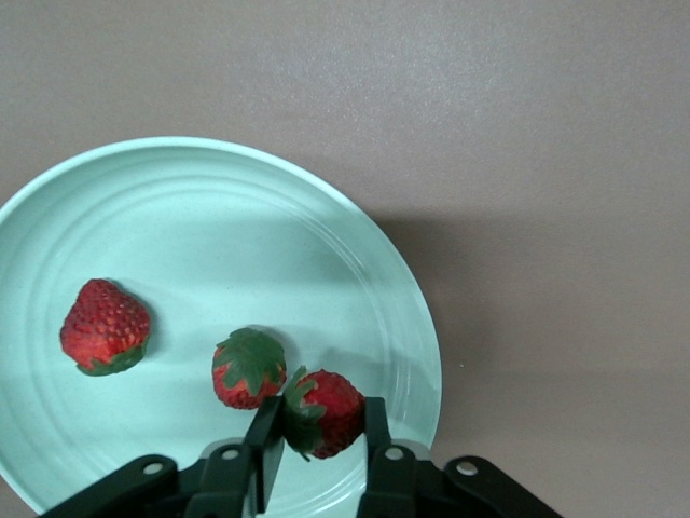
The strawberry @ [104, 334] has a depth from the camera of 6 in.
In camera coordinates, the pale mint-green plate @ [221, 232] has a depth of 7 in.
